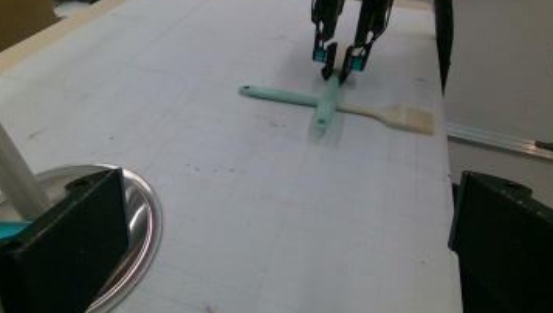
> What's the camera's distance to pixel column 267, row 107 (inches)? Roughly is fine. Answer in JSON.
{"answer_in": 14}
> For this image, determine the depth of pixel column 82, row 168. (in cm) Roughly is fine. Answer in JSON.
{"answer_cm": 28}
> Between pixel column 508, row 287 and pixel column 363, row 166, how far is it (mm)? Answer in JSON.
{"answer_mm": 223}
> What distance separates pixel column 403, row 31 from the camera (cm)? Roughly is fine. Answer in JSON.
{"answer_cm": 51}
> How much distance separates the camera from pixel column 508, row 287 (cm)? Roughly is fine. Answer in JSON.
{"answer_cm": 8}
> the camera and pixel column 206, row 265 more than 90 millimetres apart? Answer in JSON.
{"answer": true}
